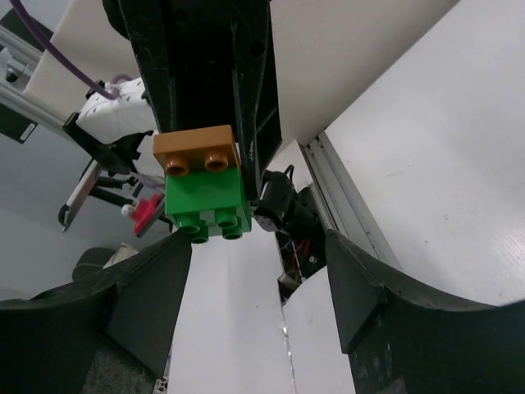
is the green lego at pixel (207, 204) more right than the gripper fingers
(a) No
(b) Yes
a
